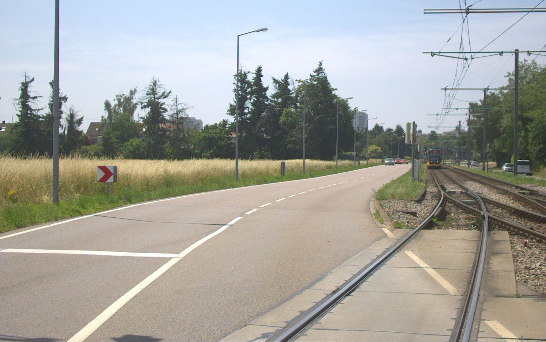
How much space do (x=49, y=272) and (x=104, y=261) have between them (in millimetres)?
1464

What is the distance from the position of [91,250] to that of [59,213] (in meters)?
7.66

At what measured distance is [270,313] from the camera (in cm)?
967

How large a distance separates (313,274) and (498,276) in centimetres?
249

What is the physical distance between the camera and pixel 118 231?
18.6 meters

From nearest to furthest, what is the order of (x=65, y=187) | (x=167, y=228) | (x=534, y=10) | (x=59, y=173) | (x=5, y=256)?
(x=5, y=256) → (x=167, y=228) → (x=65, y=187) → (x=59, y=173) → (x=534, y=10)

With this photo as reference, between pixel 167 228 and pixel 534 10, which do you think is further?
pixel 534 10

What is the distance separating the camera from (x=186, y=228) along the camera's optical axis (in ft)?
65.6

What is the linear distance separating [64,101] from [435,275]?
14.0 m

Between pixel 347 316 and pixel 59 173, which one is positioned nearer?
pixel 347 316

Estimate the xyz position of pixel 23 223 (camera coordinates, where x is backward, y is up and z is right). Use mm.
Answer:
(-19109, -1078, -4857)

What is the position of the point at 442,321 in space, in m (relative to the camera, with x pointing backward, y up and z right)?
(-9.39, -1.47, 1.65)

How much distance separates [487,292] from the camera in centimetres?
1134

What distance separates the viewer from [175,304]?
10164mm

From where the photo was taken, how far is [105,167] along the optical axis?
29.7 m

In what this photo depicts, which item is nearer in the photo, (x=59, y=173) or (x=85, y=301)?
(x=85, y=301)

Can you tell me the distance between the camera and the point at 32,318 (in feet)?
30.0

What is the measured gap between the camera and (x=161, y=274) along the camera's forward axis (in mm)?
12597

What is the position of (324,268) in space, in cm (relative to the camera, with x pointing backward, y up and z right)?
(-1361, -139, 75)

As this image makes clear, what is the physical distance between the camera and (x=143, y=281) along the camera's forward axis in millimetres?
11858

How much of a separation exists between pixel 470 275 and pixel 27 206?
13957 mm

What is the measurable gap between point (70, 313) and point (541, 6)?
31.8 metres

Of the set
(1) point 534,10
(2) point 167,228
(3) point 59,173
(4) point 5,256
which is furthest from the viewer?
(1) point 534,10
